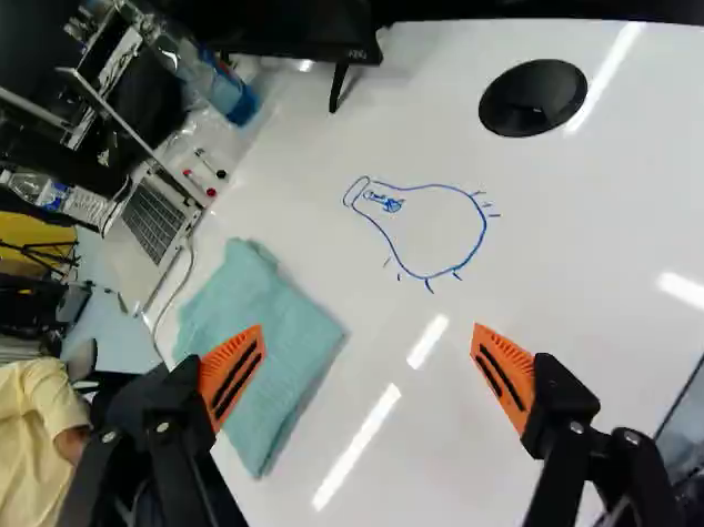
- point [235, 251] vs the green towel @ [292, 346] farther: Point [235, 251].
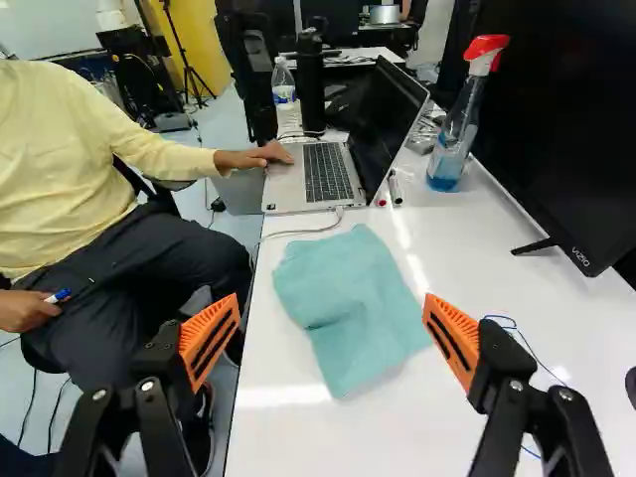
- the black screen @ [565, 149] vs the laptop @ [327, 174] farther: The laptop.
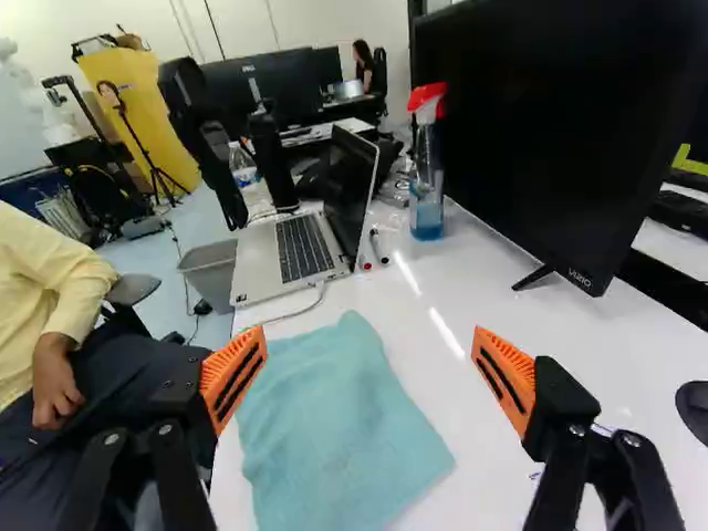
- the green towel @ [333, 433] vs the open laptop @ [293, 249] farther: The open laptop.
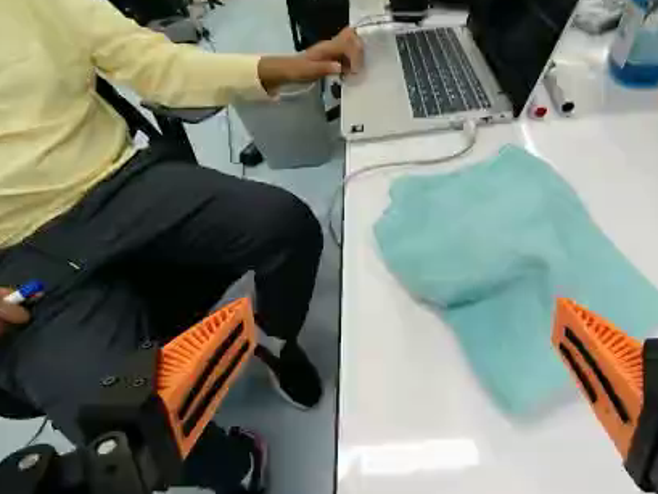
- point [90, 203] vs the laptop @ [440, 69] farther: Point [90, 203].
